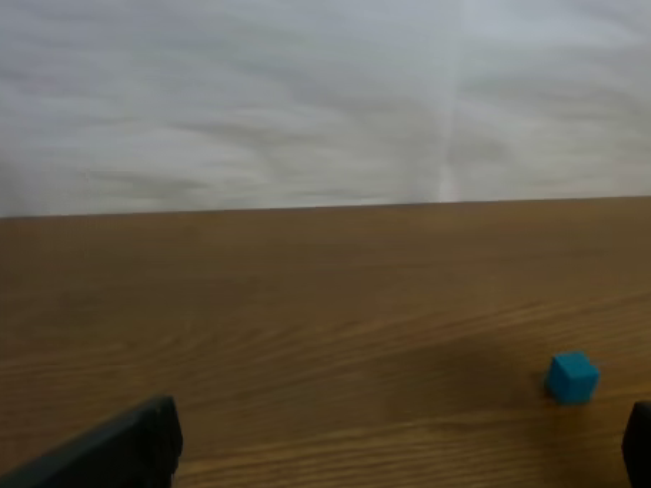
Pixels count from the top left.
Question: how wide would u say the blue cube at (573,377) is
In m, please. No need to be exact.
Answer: That'd be about 0.04 meters.

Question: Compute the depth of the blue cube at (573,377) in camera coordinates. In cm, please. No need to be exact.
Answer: Close to 34 centimeters.

